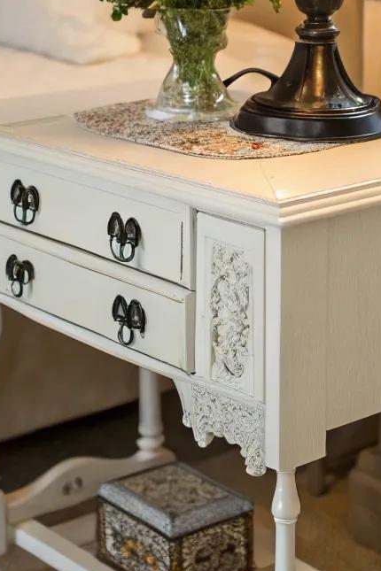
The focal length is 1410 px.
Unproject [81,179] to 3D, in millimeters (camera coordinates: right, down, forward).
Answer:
(-129, -126, 1660)

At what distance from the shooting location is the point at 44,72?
2.26m

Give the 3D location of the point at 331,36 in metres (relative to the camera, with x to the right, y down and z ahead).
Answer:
(0.17, -0.30, 1.66)

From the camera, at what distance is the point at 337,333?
1.51 m

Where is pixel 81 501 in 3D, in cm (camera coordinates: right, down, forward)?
(-18, 36, 237)

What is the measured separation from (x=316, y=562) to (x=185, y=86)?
83 centimetres

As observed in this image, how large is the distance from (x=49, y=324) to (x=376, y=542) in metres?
0.75

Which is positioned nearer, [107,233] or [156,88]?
[107,233]

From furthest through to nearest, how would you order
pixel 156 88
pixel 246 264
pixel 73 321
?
pixel 156 88 > pixel 73 321 > pixel 246 264

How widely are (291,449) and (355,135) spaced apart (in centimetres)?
39

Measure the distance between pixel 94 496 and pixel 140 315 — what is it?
768 millimetres

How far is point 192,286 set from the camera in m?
1.55

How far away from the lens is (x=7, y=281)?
184 cm

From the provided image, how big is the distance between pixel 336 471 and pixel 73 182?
40.9 inches

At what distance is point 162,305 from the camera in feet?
5.21

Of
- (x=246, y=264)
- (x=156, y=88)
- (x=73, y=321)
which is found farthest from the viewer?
(x=156, y=88)

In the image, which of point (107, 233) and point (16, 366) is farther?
point (16, 366)

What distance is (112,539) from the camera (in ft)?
6.61

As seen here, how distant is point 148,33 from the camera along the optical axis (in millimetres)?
2466

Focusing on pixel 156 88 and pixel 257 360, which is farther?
pixel 156 88

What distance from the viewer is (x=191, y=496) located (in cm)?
200

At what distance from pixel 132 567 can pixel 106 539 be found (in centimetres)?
7

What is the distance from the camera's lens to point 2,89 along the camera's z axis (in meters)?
2.20
